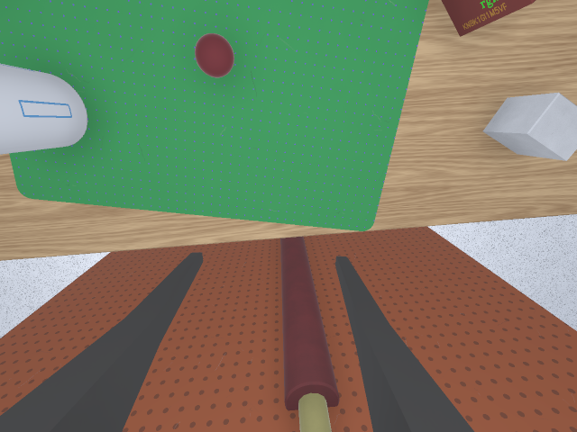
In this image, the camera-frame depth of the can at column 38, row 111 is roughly 8.9 inches.
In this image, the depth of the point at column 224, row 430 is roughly 16.1 inches.
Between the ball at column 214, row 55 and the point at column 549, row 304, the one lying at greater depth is the point at column 549, row 304.
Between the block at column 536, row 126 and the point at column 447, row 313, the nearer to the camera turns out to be the block at column 536, row 126.
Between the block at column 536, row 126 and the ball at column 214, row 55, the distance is 12.3 inches.
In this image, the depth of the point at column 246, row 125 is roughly 11.8 inches.
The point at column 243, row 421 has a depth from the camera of 16.5 inches.
